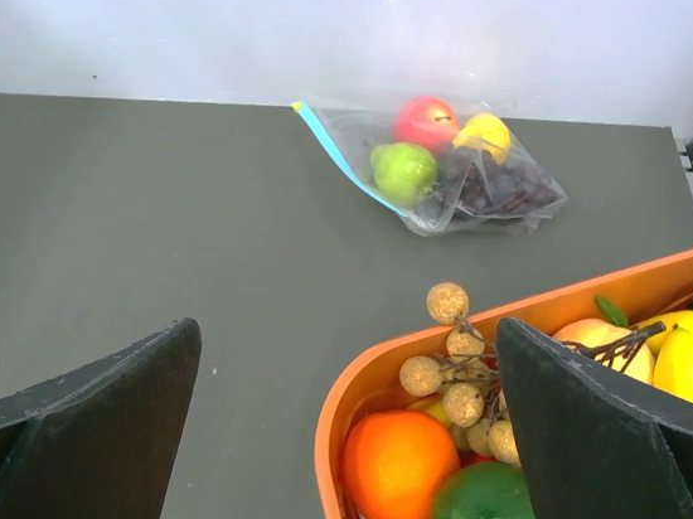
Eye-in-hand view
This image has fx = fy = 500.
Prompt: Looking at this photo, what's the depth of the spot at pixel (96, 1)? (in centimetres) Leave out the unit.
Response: 63.4

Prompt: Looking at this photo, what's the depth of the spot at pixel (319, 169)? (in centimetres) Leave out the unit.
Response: 64.5

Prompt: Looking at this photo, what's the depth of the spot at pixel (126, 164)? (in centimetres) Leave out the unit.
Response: 67.4

